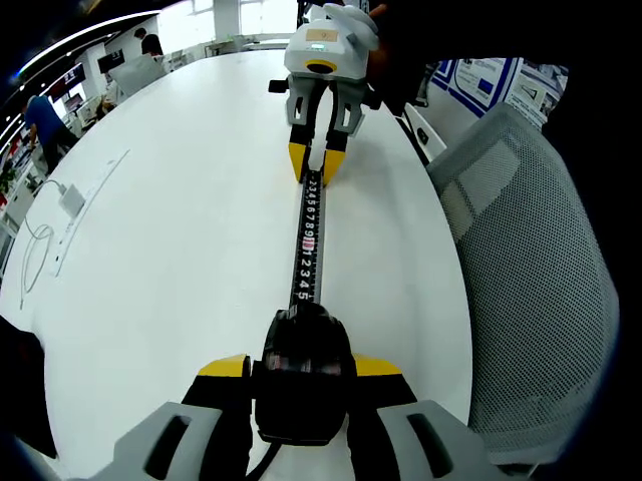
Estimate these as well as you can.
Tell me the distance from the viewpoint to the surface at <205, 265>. ~190mm.
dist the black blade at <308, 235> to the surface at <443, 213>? ~194mm.
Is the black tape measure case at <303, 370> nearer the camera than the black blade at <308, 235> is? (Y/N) Y.
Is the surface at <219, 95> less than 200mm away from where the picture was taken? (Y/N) N.
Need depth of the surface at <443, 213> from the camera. ~247mm.
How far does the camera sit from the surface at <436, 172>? ~290mm.
